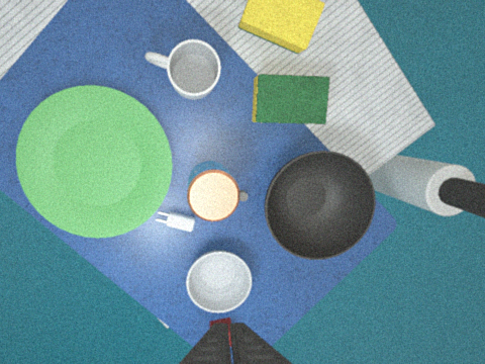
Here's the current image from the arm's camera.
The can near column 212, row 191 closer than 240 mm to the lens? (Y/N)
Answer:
N
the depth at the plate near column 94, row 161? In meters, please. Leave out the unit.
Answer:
0.518
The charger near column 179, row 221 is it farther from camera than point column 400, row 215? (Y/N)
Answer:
N
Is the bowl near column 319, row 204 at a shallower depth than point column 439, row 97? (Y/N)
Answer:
Y
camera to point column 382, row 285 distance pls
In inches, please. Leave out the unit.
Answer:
63.2
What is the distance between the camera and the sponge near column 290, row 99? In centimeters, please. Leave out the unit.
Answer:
51.3
